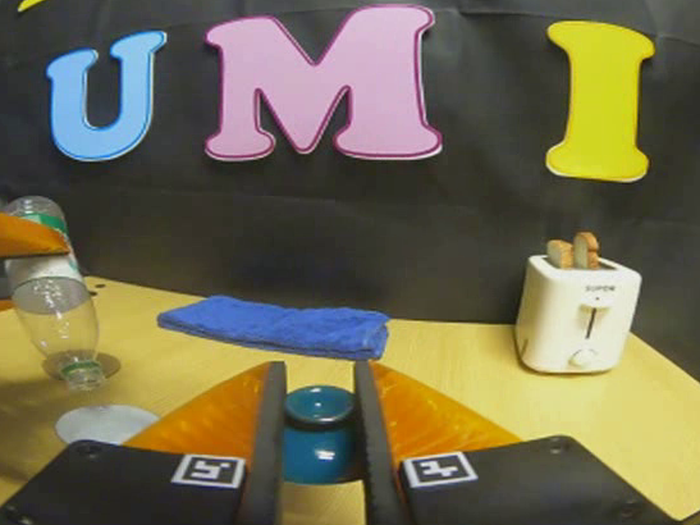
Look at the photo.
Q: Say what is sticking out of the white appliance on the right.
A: Slices of bread are in the white toaster.
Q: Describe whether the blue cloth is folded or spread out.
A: The blue cloth is folded.
Q: Which is farther away in this picture, the spot at pixel (556, 147) or the spot at pixel (486, 441)?
A: spot at pixel (556, 147)
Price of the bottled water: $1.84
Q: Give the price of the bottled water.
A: $1.84
Q: Is it the case that the spot at pixel (274, 136) is closer to the camera than the spot at (318, 432)?
A: no
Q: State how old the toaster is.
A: Can't tell from the photo.
